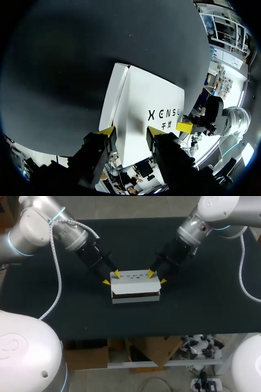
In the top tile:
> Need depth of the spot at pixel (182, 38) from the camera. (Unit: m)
Roughly 0.175 metres
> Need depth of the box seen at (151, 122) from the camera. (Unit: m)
Roughly 0.126 metres
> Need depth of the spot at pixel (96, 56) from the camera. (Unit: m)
Roughly 0.108 metres
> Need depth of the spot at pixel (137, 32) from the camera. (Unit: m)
Roughly 0.117 metres
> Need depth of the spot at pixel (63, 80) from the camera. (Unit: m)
Roughly 0.095 metres
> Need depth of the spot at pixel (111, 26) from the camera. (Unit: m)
Roughly 0.094 metres
